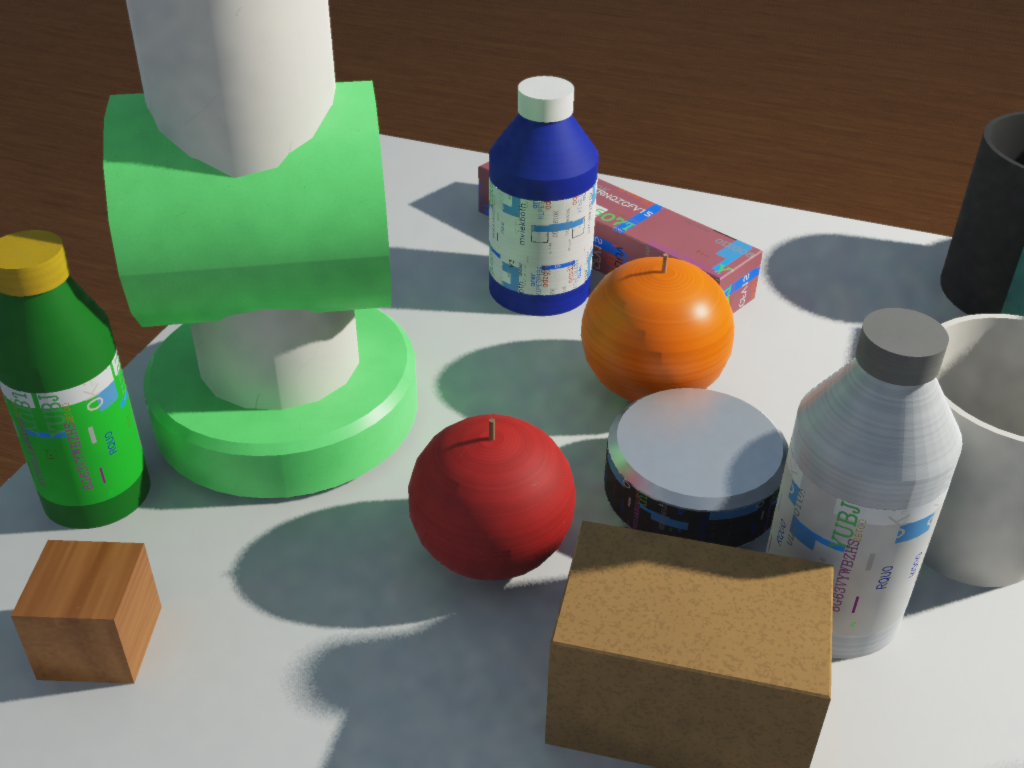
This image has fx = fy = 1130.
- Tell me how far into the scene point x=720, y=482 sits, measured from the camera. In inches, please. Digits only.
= 19.8
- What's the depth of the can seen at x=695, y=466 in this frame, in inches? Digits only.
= 20.1
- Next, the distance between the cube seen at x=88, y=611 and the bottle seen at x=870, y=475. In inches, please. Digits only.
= 11.8
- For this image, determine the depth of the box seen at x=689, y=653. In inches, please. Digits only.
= 15.5
